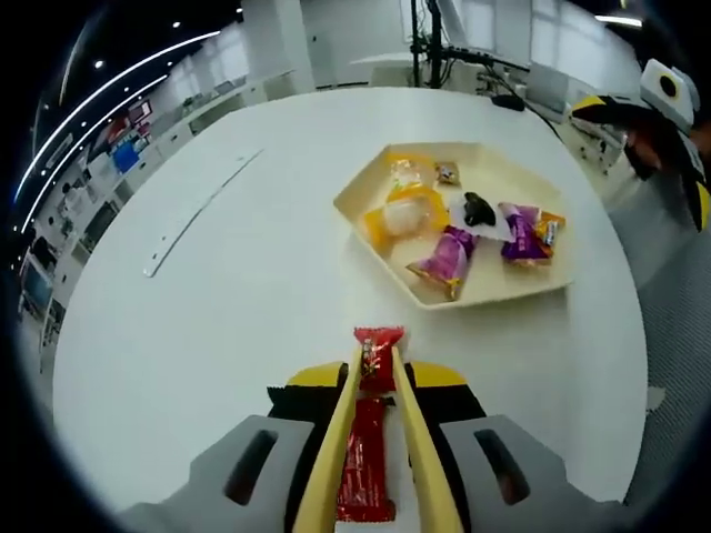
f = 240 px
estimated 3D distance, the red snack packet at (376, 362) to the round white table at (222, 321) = 0.135m
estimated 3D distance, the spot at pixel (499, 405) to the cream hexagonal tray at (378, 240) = 0.149m
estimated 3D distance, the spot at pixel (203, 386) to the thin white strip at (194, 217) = 0.250m
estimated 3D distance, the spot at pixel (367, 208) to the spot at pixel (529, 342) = 0.178m
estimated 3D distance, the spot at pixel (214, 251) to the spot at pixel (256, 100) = 3.019m
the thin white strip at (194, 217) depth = 0.268m
